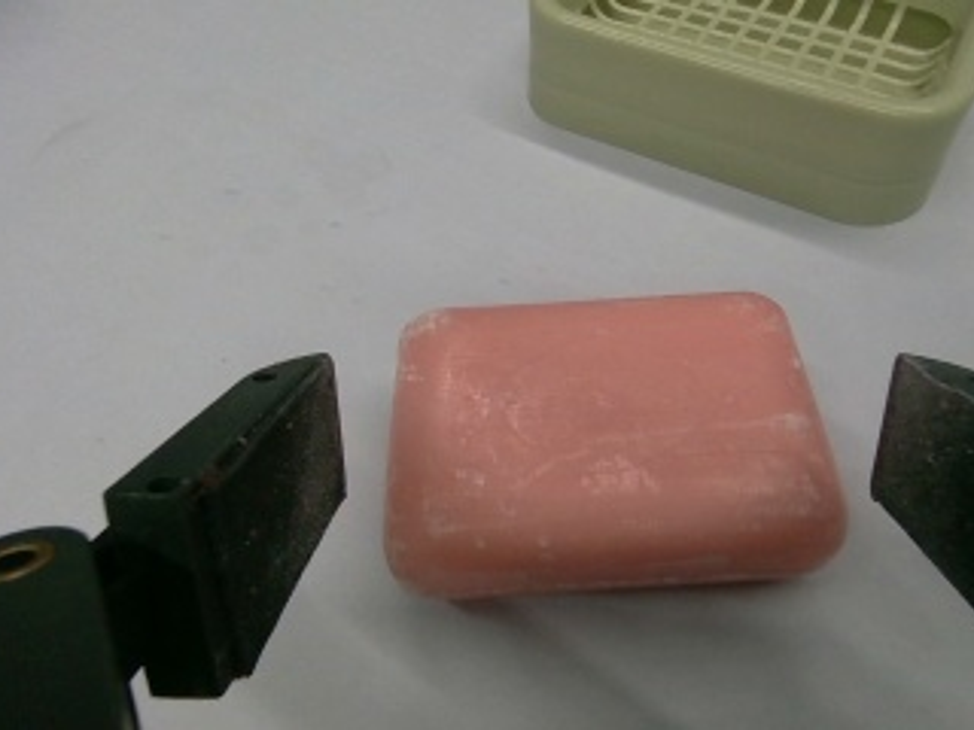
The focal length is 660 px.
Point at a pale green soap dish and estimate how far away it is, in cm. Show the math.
Position in the image: (759, 117)
Edge pixels: (534, 112), (966, 112)
Size in the image = 966 - 534 = 432 px
Real size: about 11.5 cm
Depth = focal length * real size / size in the image = 660 * 11.5 / 432 = 17.6 cm
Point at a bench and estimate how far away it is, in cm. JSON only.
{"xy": [138, 196], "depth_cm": 19.4}
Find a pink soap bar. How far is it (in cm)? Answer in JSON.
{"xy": [607, 442], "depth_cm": 11.1}
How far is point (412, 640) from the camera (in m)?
0.122
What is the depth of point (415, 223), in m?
0.183
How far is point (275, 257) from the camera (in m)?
0.178
